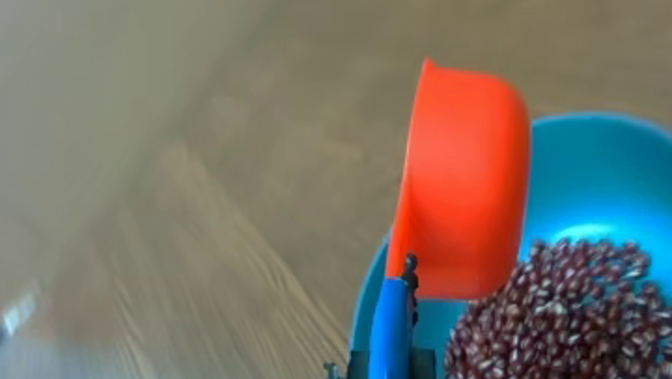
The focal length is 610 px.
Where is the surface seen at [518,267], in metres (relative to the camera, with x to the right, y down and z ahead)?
(0.095, 0.041, 0.307)

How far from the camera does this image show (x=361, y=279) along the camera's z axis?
0.46 metres

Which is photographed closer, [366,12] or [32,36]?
[366,12]

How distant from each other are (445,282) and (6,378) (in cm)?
86.5

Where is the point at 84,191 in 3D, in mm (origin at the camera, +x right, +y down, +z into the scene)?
(-368, 3, 948)

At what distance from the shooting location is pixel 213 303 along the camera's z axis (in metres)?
0.59

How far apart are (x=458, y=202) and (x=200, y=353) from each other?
1.540 ft

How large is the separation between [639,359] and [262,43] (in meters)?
0.79

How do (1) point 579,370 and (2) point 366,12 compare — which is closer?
(1) point 579,370

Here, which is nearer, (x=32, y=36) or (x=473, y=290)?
(x=473, y=290)

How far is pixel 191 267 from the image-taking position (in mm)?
662

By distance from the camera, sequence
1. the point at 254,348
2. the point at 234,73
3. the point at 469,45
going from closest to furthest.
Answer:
the point at 254,348 < the point at 469,45 < the point at 234,73

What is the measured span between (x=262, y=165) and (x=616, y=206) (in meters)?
0.47

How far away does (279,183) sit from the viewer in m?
0.64

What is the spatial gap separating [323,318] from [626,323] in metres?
0.26

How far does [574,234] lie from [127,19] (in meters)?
0.77

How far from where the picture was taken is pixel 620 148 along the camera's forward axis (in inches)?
9.67

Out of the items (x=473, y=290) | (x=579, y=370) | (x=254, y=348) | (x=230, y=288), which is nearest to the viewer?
(x=473, y=290)

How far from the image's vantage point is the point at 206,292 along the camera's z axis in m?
0.61

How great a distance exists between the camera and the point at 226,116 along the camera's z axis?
85.4 cm

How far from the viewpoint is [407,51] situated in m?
0.62

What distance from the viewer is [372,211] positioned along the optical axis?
19.72 inches

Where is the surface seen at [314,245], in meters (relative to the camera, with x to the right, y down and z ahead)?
(-0.017, 0.048, 0.530)
